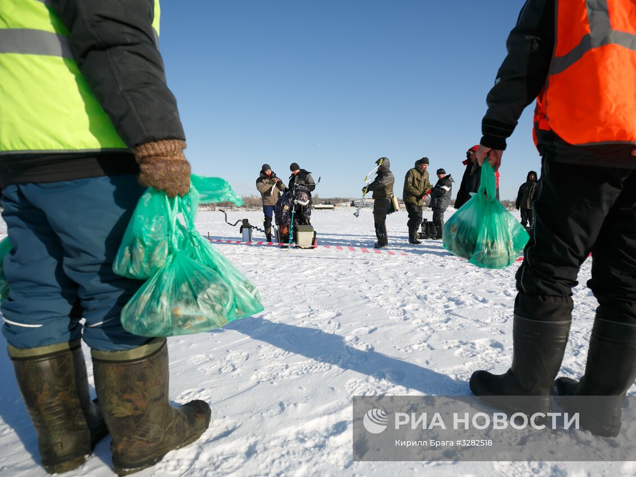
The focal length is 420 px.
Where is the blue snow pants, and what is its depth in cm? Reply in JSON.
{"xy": [68, 262], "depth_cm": 119.2}
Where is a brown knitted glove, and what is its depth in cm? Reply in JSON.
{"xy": [164, 166], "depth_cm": 115.1}
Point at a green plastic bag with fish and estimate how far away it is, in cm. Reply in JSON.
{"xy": [182, 270], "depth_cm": 118.2}
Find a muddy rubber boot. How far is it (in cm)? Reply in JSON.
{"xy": [143, 406], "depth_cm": 125.9}
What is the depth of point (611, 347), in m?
1.38
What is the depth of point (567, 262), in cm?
137.6
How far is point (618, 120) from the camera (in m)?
1.15
